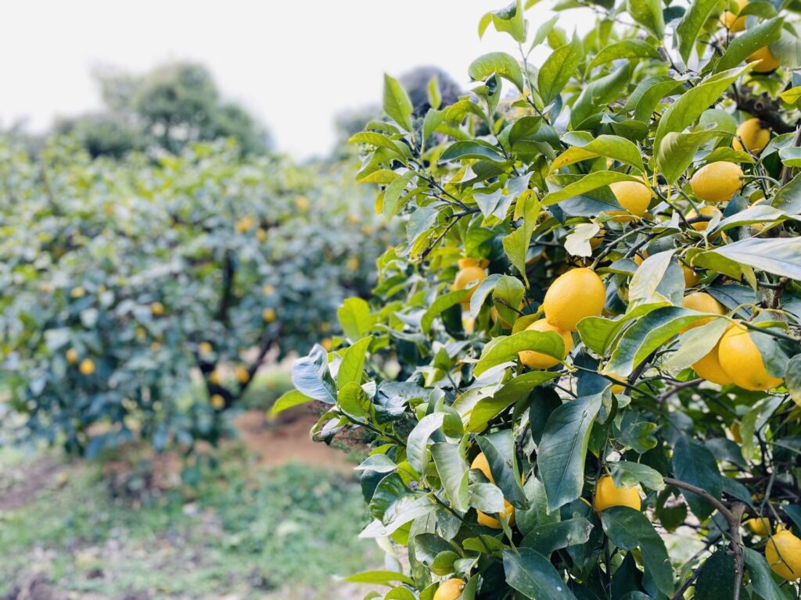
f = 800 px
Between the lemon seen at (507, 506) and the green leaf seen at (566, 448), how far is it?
About 111 millimetres, straight-line.
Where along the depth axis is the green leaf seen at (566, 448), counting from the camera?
Roughly 741 millimetres.
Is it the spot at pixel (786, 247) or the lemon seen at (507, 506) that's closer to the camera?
The spot at pixel (786, 247) is the nearer one.
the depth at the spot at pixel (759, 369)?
697 millimetres from the camera.
